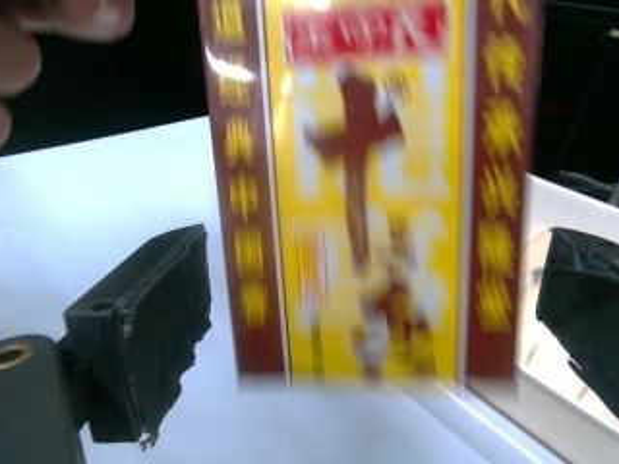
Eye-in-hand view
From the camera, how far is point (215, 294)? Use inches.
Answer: 12.7 in from the camera.
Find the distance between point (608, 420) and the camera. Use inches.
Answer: Depth: 7.5 in.
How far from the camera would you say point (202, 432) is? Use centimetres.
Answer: It's roughly 23.3 cm from the lens.
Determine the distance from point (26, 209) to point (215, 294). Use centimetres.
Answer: Just about 22.3 cm.
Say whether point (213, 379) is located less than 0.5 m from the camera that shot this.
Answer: yes
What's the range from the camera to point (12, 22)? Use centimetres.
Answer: Somewhere near 10.9 cm.
